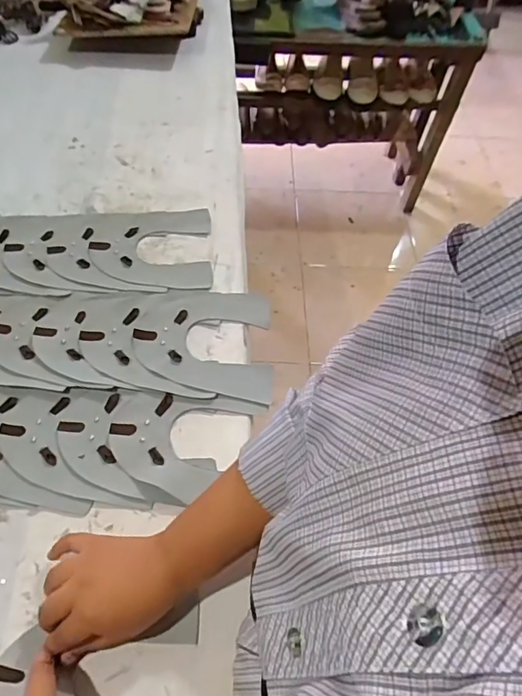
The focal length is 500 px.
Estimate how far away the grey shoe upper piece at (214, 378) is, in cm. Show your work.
Endpoints: (133, 325), (268, 325)
Physical size ≈ 15.8 cm
Size in the image = 268 − 133 = 135 px
Depth = focal length × physical size ÷ size in the image = 500 × 15.8 ÷ 135 = 58.5 cm
